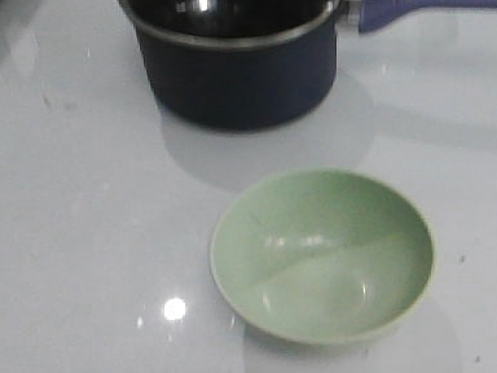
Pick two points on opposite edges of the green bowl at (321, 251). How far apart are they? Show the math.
Physical span ~ 13.7 cm
Edge pixels: (210, 257), (432, 257)
Span in pixels = 432 - 210 = 222 px
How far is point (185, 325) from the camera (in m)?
0.41
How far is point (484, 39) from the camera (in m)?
0.61
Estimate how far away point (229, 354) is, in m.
0.40
